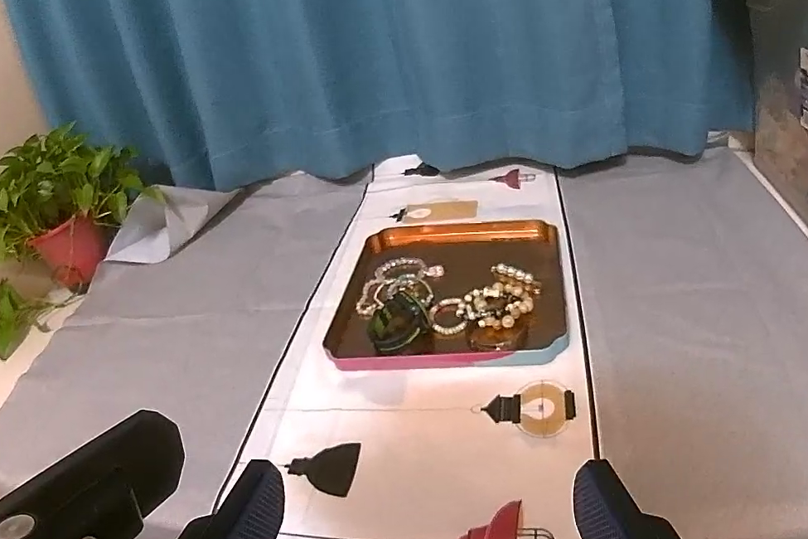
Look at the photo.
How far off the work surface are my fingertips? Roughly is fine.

234 millimeters

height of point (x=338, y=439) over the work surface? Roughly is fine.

0 millimeters

